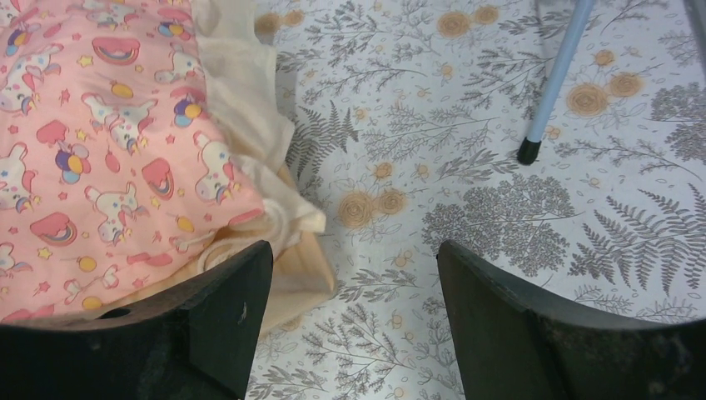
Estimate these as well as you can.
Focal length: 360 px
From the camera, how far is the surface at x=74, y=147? Roughly 0.287 metres from the viewpoint.
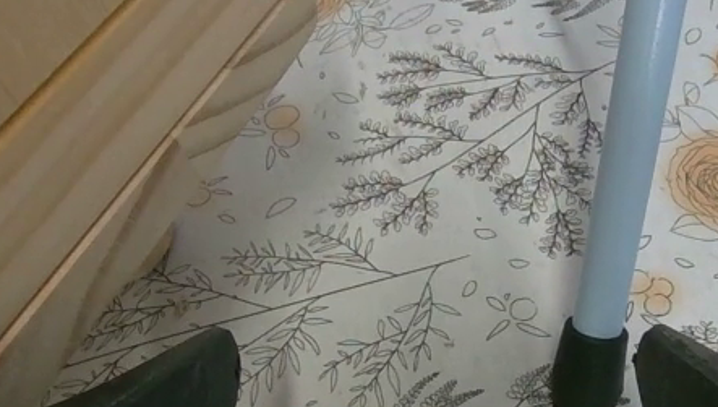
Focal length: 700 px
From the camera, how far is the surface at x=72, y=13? Roughly 0.106 metres from the viewpoint.
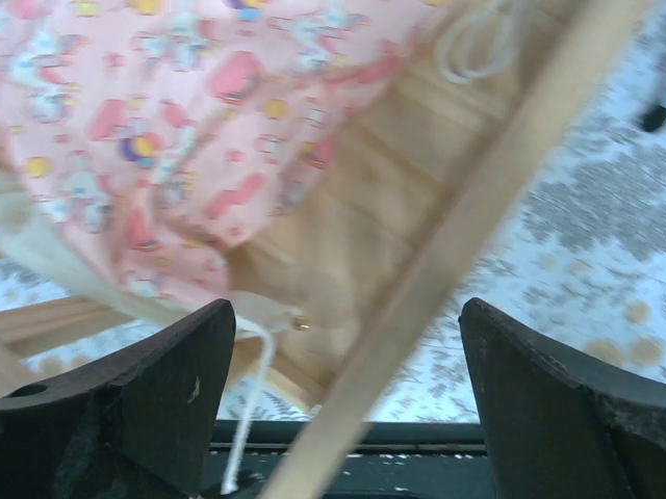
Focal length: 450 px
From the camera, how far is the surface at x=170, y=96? Roughly 0.289 metres from the viewpoint.
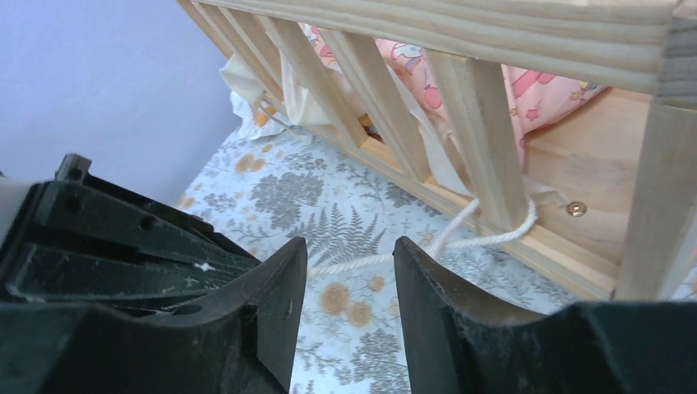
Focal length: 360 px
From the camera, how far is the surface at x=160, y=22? Roughly 0.654 metres from the viewpoint.
